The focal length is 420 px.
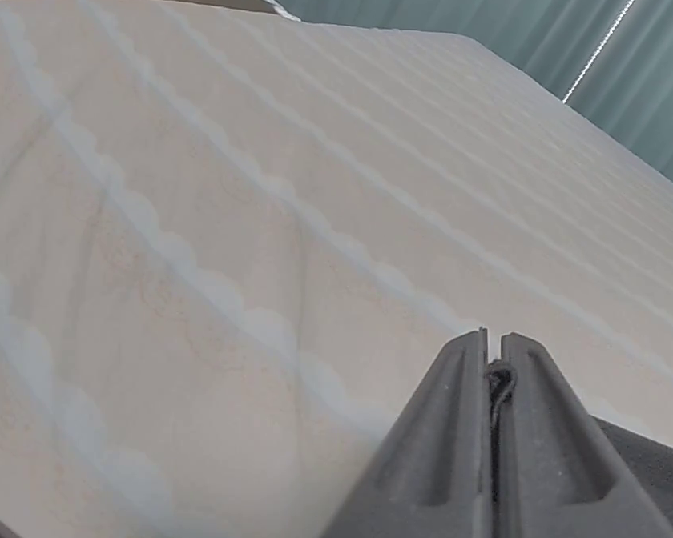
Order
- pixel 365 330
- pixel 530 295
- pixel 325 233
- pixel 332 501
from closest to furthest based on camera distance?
1. pixel 332 501
2. pixel 365 330
3. pixel 325 233
4. pixel 530 295

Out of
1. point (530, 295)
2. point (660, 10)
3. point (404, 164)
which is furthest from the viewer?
point (660, 10)

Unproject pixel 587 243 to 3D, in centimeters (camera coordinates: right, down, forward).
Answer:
(23.8, -1.3, 35.6)

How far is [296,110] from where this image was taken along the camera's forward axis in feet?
1.059

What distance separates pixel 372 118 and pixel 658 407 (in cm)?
32.7

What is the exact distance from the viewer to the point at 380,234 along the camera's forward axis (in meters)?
0.259

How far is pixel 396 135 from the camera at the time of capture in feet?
1.187

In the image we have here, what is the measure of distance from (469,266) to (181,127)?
20.0 centimetres

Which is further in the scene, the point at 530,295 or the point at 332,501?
the point at 530,295

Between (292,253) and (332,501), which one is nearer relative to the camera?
(332,501)

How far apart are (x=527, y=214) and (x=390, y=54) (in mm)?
333

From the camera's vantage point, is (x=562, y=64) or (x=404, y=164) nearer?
(x=404, y=164)

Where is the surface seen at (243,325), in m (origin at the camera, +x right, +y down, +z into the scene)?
(-0.039, 0.024, 0.186)

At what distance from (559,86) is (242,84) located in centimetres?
115.9

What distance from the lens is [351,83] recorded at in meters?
0.404

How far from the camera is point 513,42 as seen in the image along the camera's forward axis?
3.598 ft

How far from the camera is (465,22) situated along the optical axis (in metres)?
1.159

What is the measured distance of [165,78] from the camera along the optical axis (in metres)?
0.276

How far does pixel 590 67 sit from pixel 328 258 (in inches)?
48.42

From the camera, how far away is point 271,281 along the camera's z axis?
20.7cm

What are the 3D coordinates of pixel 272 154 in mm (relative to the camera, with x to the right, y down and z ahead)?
(-44, -71, 271)

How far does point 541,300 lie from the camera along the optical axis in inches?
10.57

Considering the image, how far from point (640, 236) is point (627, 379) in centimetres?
29.4
